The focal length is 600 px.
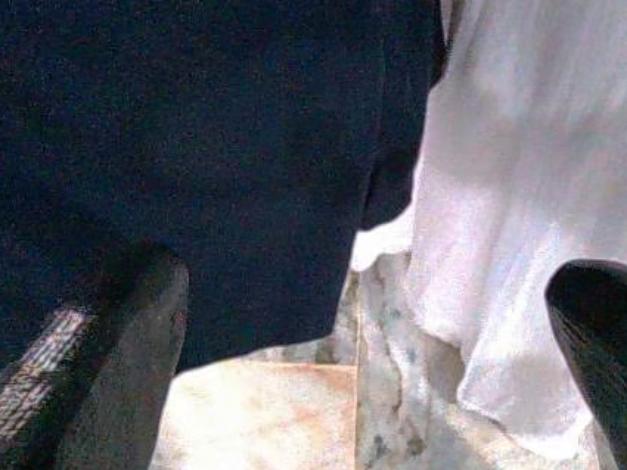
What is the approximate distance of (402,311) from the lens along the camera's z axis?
33.07 inches

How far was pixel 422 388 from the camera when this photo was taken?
77.8 cm

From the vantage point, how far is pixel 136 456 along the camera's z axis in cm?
8.0

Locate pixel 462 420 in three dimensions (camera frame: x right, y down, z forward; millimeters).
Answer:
(190, 238, 752)

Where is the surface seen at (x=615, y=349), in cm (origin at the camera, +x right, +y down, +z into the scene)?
(4.3, 1.6, 8.2)

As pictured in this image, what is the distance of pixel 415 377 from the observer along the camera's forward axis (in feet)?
2.579

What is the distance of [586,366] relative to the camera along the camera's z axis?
9.0cm

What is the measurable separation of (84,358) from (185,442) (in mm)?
756

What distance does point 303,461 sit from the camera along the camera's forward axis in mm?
743

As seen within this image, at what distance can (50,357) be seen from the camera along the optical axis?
0.067 meters

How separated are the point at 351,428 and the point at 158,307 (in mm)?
717

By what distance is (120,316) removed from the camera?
0.247 ft

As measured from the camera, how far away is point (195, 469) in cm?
74.8

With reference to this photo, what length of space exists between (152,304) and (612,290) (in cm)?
6.6

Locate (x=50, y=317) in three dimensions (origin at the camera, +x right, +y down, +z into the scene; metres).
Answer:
(-0.033, 0.011, 0.077)

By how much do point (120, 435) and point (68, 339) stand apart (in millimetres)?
14

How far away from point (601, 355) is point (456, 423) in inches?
28.12
